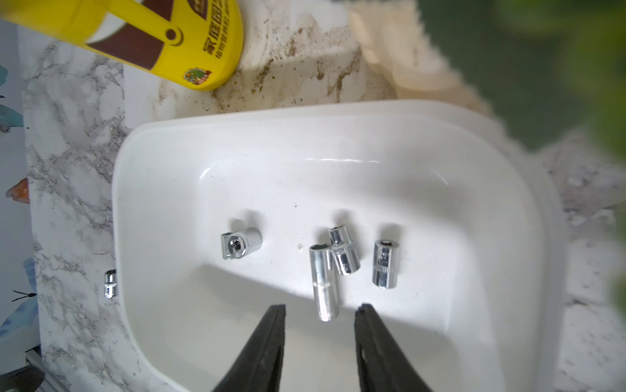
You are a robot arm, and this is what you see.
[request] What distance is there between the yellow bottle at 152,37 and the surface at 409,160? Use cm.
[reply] 15.4 centimetres
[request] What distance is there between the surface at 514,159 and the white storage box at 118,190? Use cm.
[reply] 22.1 centimetres
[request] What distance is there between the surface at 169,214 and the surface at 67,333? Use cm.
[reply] 39.2 centimetres
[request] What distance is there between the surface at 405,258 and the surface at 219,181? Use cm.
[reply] 16.3 centimetres
